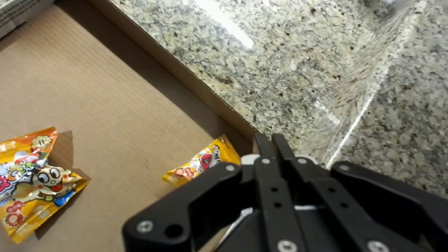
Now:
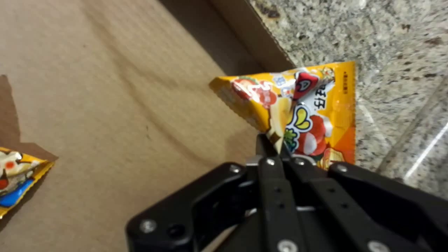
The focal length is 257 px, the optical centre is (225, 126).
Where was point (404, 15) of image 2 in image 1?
[332, 69]
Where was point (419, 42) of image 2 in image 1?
[346, 84]
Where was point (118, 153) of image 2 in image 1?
[128, 176]
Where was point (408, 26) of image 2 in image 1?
[339, 76]
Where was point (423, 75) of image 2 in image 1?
[346, 102]
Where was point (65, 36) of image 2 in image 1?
[100, 108]
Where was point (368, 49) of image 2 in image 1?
[308, 95]
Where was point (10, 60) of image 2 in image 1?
[71, 123]
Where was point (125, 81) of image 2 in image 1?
[132, 130]
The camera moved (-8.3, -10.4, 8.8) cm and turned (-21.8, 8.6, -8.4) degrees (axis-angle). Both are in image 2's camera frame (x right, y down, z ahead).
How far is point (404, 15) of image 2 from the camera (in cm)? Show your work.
Match in image 1: (332, 69)
Lens distortion: small
With the camera's turn undone = (332, 69) rotated by (21.8, -8.6, 8.4) degrees = (317, -25)
Parallax in x = 317 - 404 = -87 px
Pixels from centre = 317 - 225 = 92 px
Depth = (focal length * move right - pixels from centre * move ahead) / parallax = (257 * (-8.3) - 92 * 8.8) / (-87) = (-2133.1 - 809.6) / (-87) = -2942.7 / (-87) = 33.8 cm
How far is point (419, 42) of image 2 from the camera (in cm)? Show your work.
Match in image 1: (346, 84)
Lens distortion: small
With the camera's turn undone = (346, 84) rotated by (21.8, -8.6, 8.4) degrees = (326, -4)
Parallax in x = 326 - 419 = -93 px
Pixels from centre = 326 - 225 = 101 px
Depth = (focal length * move right - pixels from centre * move ahead) / parallax = (257 * (-8.3) - 101 * 8.8) / (-93) = (-2133.1 - 888.8) / (-93) = -3021.9 / (-93) = 32.5 cm
